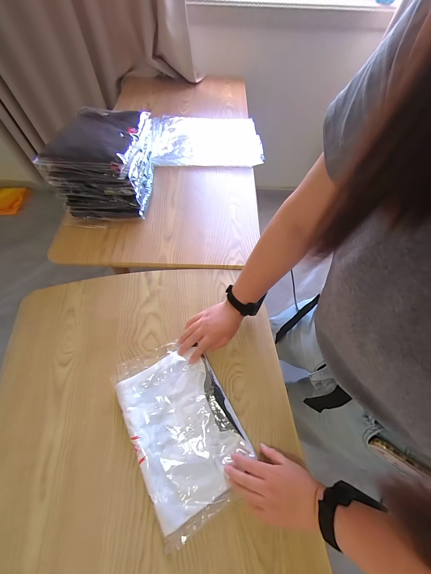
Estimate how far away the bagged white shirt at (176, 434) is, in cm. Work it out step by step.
Endpoints: (155, 350), (214, 514)
Physical size ≈ 33.3 cm
Size in pixels = √((214 - 155)² + (514 - 350)²) = 174 px
Focal length ≈ 230 px
Distance = focal length · physical size / size in pixels = 230 · 33.3 / 174 = 44.0 cm
